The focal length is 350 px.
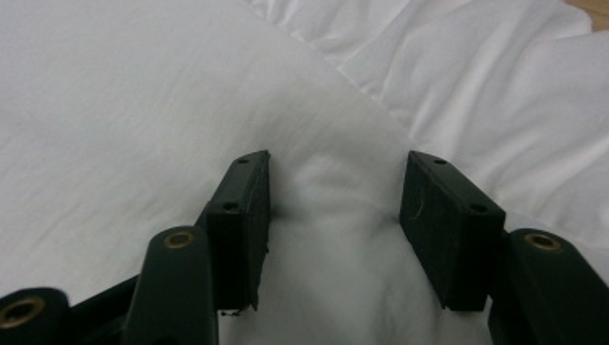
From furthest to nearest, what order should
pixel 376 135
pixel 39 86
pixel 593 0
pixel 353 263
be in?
pixel 593 0 → pixel 39 86 → pixel 376 135 → pixel 353 263

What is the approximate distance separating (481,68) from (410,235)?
75mm

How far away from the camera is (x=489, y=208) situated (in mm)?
71

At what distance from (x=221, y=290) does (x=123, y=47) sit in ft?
0.45

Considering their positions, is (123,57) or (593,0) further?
(593,0)

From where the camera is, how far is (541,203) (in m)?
0.10

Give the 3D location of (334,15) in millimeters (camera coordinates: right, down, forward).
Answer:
(13, -67, 148)

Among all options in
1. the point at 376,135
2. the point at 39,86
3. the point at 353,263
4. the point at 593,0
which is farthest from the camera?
the point at 593,0

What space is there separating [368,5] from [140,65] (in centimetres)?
10.3

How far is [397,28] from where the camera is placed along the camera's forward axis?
0.14 metres

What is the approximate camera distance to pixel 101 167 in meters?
0.12

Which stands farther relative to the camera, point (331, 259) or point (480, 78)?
point (480, 78)

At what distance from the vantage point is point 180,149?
0.406 feet

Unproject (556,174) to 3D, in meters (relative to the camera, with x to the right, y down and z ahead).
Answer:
(0.075, 0.000, 0.104)

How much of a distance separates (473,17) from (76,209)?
0.16 meters

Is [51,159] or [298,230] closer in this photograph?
[298,230]

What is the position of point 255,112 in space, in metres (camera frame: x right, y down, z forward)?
(-0.018, -0.022, 0.128)

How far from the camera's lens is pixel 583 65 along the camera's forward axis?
12.9 cm

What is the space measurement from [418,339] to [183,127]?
0.335 feet

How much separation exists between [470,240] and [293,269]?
4.6 cm

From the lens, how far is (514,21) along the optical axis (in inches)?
5.47

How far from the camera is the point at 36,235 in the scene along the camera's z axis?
107mm

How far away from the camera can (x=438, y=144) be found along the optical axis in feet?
0.38
